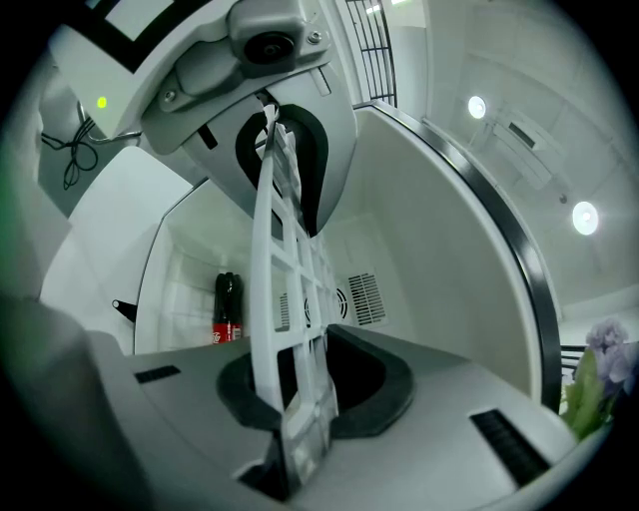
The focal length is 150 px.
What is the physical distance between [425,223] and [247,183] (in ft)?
0.469

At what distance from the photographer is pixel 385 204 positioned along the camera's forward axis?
0.681 ft

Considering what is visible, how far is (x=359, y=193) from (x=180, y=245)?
380 millimetres

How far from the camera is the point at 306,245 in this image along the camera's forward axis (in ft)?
0.408

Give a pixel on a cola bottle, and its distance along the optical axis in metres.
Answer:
[227,305], 0.287 metres

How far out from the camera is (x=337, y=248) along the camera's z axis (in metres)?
0.310

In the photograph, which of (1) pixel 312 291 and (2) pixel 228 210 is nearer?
(1) pixel 312 291

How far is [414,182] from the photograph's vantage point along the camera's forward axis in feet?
0.366

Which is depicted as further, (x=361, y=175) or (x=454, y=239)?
(x=361, y=175)

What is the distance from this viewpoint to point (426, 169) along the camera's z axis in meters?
0.090

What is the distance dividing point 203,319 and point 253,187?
1.059ft

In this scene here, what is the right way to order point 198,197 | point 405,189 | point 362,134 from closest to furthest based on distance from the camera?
1. point 405,189
2. point 362,134
3. point 198,197

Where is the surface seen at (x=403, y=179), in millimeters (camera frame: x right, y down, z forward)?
(84, -74, 129)

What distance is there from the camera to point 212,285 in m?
0.304

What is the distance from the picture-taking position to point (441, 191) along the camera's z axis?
3.26 inches

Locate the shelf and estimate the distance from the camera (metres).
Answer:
(279, 289), 0.316 metres

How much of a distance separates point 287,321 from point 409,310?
226 mm

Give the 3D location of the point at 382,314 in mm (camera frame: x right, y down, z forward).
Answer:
(110, 105, 236)

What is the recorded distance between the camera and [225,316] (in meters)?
0.274
